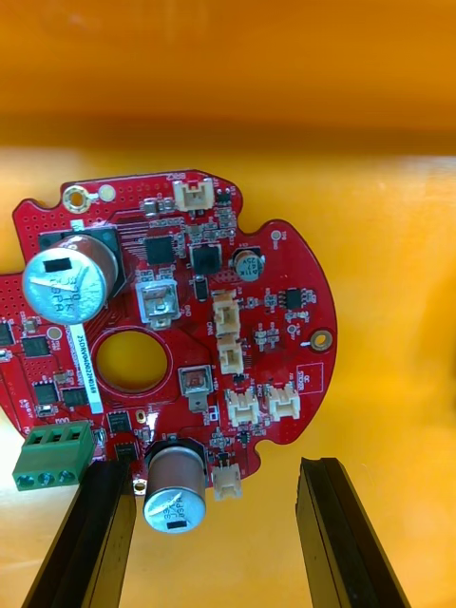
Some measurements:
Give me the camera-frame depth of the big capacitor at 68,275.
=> 7.2 cm
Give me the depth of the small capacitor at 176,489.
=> 9.3 cm
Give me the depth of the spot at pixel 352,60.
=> 9.2 cm
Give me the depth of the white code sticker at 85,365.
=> 9.7 cm
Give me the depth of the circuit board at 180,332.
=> 9.5 cm
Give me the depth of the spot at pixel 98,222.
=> 8.5 cm
